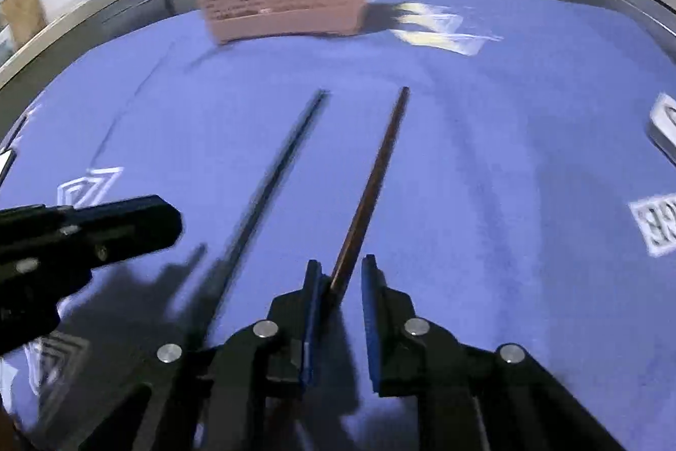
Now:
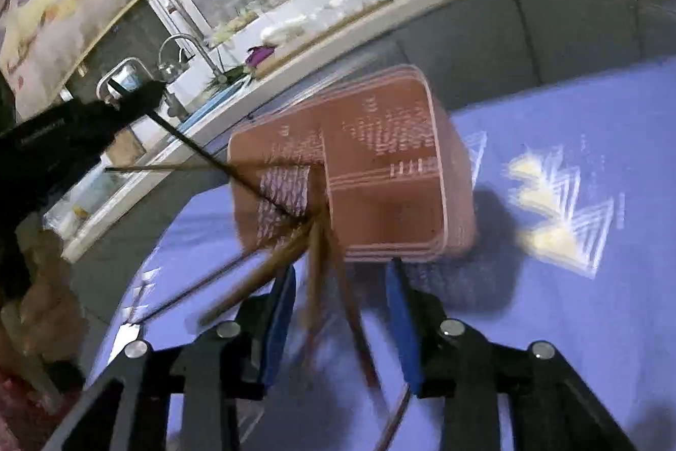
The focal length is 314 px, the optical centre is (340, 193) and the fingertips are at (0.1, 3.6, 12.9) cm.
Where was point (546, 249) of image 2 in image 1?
[423, 40]
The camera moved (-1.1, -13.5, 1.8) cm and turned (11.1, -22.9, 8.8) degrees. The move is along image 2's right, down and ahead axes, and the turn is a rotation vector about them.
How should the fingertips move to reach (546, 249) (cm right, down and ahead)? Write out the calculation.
Same point in image 1: (423, 40)
Lens distortion: too large to triangulate
Depth by eye ≈ 18.8 cm
Right of the camera ≈ 14.8 cm
Down from the camera ≈ 4.0 cm
From the fingertips = (right, down, depth) - fingertips = (14.8, 4.0, 18.8) - (0.1, 3.6, 12.9) = (14.7, 0.4, 5.9) cm
Would closing now pinch that exact spot? no
